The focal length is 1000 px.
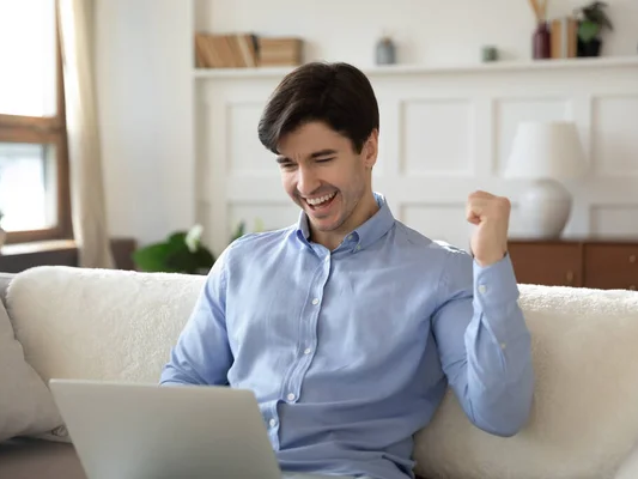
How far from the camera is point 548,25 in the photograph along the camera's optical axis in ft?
15.8

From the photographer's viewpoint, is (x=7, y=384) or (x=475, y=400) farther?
(x=7, y=384)

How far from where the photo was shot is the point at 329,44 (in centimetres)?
521

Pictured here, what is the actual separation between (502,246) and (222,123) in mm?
3934

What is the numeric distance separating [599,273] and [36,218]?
2.72 metres

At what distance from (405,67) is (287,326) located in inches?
130

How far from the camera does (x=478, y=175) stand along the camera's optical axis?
498cm

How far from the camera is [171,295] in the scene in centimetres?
219

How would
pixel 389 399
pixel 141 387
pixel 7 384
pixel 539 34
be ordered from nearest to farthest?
pixel 141 387
pixel 389 399
pixel 7 384
pixel 539 34

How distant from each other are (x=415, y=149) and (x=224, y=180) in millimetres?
1057

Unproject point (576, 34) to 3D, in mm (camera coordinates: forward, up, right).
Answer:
(4777, 982, 1231)

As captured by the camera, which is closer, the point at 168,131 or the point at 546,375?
the point at 546,375

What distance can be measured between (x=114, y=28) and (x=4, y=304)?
132 inches

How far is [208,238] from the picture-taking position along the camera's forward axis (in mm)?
5422

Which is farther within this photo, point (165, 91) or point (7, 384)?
point (165, 91)

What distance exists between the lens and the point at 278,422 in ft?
5.77

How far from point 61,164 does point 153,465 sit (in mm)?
3797

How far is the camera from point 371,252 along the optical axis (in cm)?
187

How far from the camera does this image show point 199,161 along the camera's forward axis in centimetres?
541

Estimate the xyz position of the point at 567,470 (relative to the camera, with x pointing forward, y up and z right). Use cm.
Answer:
(173, -40, 43)

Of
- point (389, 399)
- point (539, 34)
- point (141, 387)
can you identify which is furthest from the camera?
point (539, 34)

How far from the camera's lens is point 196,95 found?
17.7 ft

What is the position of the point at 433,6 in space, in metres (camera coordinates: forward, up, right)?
(5.03, 1.17, 0.58)
